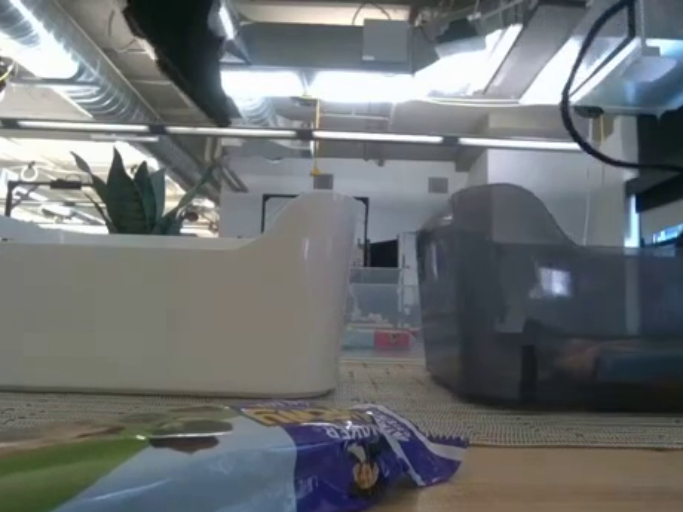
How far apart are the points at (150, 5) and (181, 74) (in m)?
0.04
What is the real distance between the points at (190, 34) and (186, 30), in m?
0.004
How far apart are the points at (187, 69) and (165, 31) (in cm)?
2.6
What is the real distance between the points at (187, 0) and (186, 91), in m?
0.08
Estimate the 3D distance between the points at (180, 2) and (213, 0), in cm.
2.5
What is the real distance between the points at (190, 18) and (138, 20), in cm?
3.3
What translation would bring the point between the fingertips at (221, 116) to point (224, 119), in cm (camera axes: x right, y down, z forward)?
-0.3, -0.4, 2.0
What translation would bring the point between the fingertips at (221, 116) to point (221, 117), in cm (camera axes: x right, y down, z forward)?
-0.5, -0.5, 1.9
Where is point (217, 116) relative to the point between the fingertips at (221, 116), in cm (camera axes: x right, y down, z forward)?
-0.9, -0.6, 1.8
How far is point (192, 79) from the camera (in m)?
0.34
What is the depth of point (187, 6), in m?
0.32
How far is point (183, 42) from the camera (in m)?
0.33
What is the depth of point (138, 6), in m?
0.30
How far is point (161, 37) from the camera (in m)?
0.32
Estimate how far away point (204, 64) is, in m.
0.34
